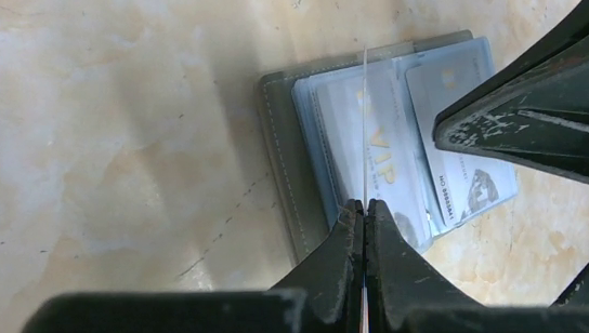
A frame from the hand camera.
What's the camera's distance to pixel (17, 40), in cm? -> 14.0 cm
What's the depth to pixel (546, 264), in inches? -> 12.9 in
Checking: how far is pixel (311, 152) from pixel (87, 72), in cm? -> 8.0 cm
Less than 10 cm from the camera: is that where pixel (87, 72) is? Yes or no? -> No
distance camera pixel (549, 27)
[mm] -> 347 mm
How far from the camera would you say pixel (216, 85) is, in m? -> 0.174 m
